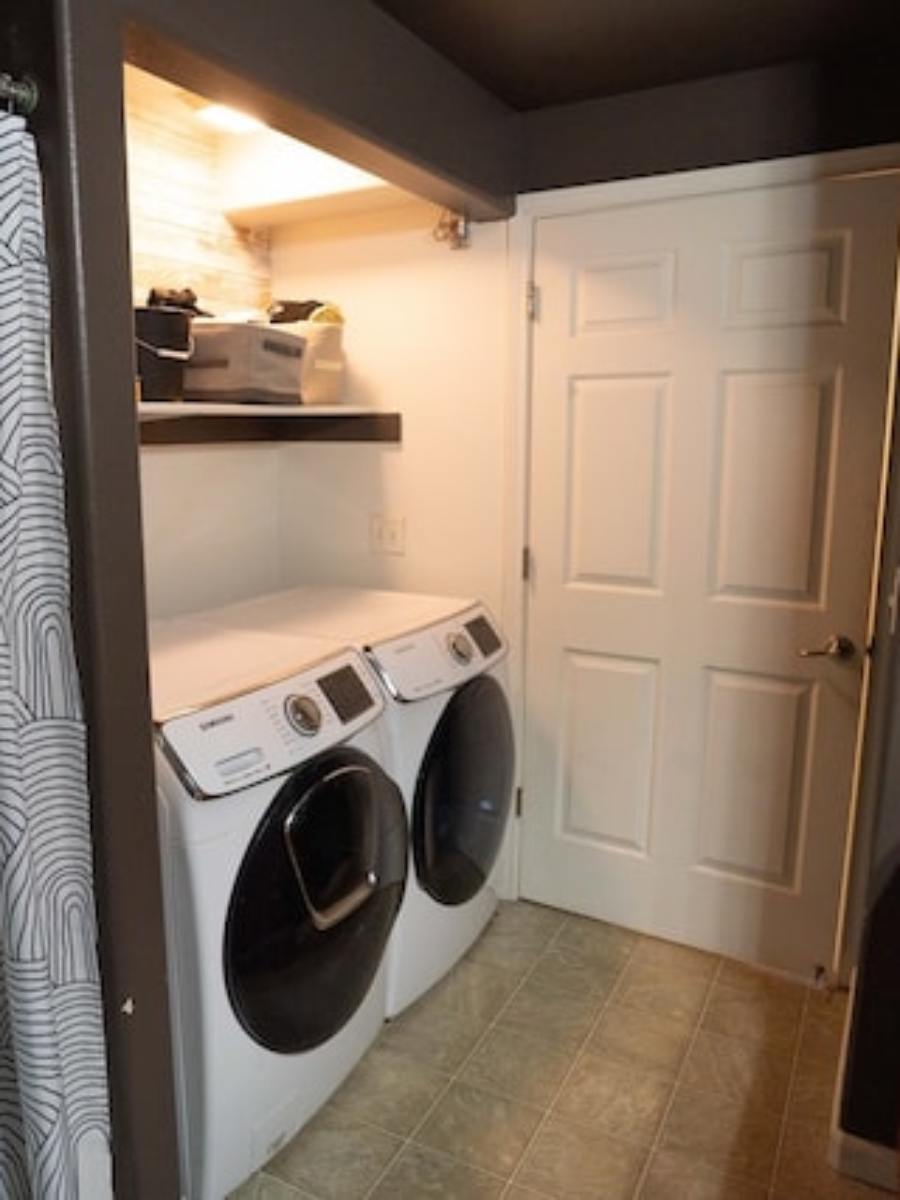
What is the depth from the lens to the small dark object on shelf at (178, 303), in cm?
190.1
